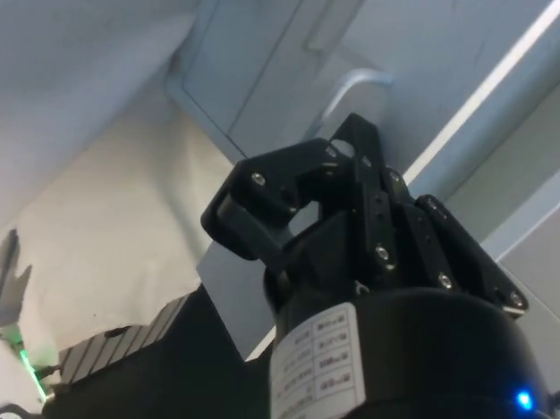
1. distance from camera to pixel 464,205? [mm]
The camera is 384 millimeters from pixel 464,205.
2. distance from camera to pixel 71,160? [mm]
516 millimeters, roughly.
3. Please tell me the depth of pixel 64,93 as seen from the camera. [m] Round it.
Around 0.47 meters.
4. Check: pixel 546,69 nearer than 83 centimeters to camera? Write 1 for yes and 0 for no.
1
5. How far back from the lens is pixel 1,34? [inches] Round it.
It's about 16 inches away.
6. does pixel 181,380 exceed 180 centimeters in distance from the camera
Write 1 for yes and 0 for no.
0
